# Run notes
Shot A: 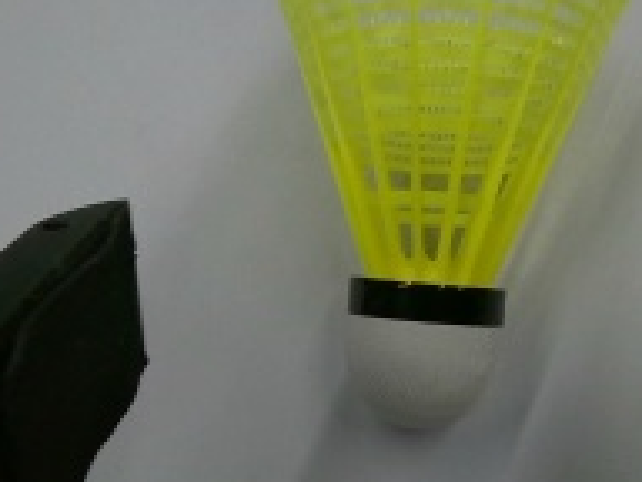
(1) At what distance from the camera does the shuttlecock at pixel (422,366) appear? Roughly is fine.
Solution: It's 11 centimetres away.
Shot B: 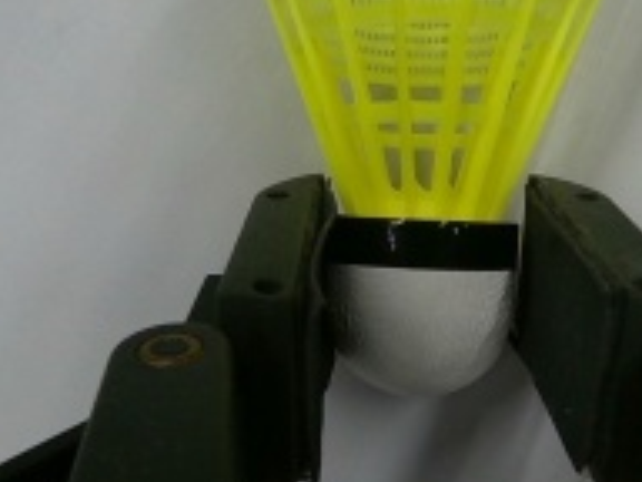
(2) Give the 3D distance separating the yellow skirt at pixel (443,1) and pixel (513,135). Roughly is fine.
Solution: Somewhere around 2 centimetres.
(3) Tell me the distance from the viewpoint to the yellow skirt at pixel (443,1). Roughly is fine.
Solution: It's 7 centimetres away.
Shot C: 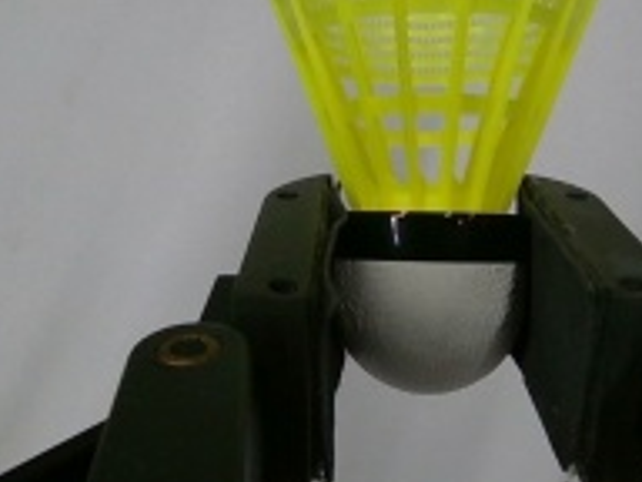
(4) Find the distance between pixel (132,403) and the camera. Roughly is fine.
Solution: Pixel (132,403) sits about 6 centimetres away.
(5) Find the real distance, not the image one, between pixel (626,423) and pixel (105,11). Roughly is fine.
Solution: About 25 centimetres.
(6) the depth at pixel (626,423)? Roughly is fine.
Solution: Somewhere near 7 centimetres.
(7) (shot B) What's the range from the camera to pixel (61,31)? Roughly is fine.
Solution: Maybe 13 centimetres.
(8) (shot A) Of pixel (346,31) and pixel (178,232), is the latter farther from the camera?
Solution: yep
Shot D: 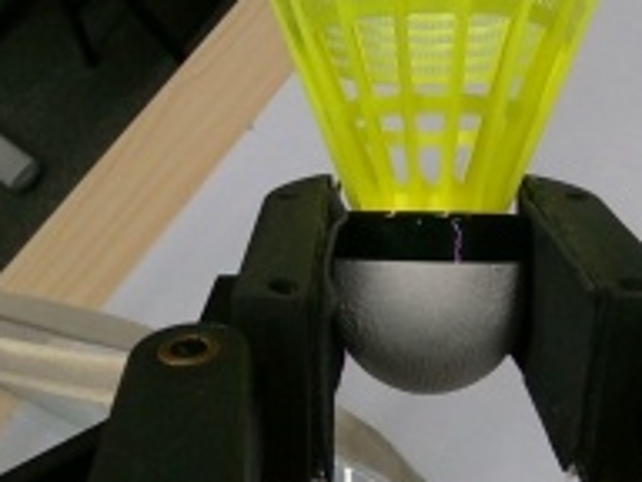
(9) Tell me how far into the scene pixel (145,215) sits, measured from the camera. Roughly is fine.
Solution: Approximately 43 centimetres.
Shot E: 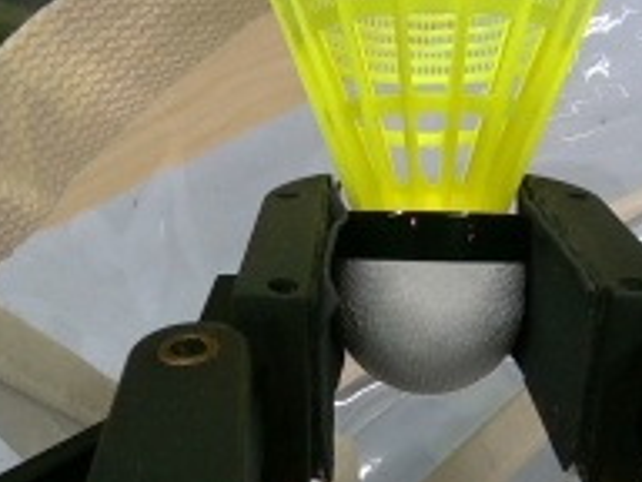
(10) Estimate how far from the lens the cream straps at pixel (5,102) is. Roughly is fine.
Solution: 13 centimetres or so.
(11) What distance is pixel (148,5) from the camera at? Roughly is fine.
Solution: Maybe 14 centimetres.
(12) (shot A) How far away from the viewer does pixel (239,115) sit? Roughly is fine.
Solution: It's 16 centimetres away.
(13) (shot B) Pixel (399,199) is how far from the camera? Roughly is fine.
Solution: 8 centimetres, roughly.
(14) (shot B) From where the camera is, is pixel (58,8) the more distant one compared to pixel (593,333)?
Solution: yep
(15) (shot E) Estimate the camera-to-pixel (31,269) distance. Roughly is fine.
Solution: Somewhere near 29 centimetres.
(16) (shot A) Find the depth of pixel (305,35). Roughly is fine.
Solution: About 11 centimetres from the camera.
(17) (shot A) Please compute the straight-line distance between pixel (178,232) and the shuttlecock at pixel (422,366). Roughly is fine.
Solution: 7 centimetres or so.
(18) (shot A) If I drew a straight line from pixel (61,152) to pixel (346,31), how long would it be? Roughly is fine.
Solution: The distance is about 9 centimetres.
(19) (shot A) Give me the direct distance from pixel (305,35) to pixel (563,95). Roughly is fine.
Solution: Roughly 4 centimetres.
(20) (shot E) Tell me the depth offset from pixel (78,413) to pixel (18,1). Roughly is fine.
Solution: Looks like 121 centimetres.
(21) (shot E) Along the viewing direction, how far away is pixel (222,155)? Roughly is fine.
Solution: Looks like 30 centimetres.
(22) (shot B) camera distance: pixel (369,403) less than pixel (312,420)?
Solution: nope
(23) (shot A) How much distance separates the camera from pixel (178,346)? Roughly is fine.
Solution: Close to 14 centimetres.
